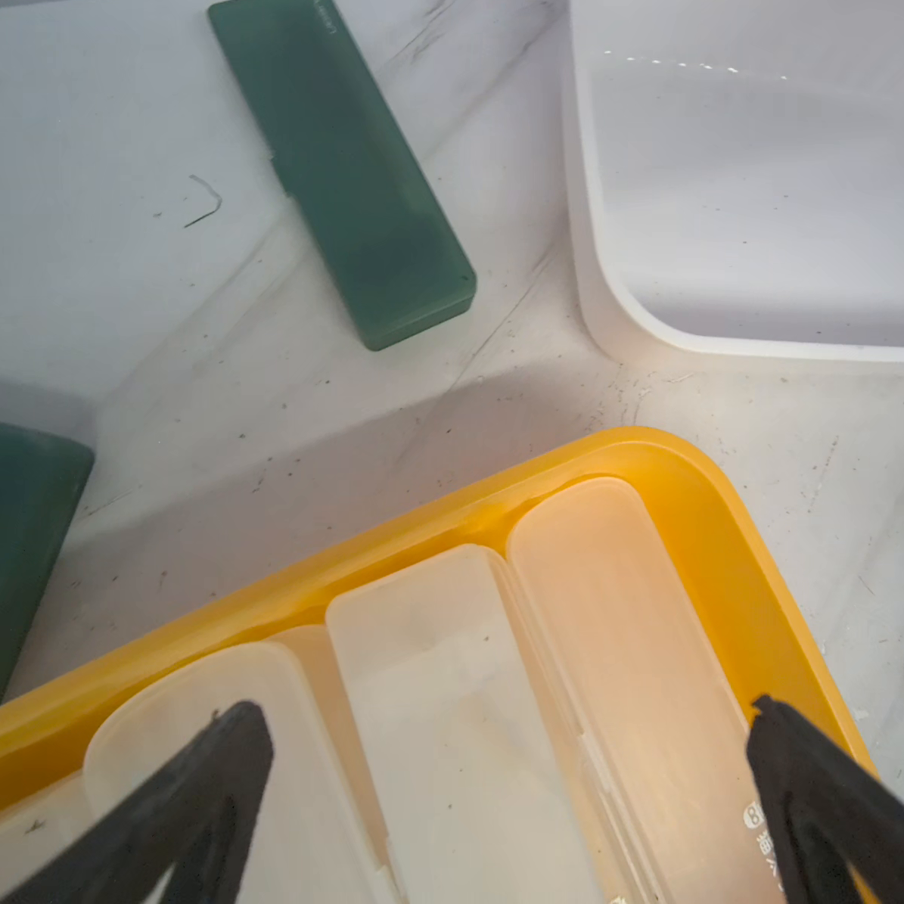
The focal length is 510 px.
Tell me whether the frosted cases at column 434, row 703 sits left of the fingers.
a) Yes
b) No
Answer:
a
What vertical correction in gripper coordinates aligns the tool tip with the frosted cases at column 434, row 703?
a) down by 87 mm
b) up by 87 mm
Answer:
a
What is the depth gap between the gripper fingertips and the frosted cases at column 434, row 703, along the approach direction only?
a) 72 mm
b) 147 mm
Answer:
a
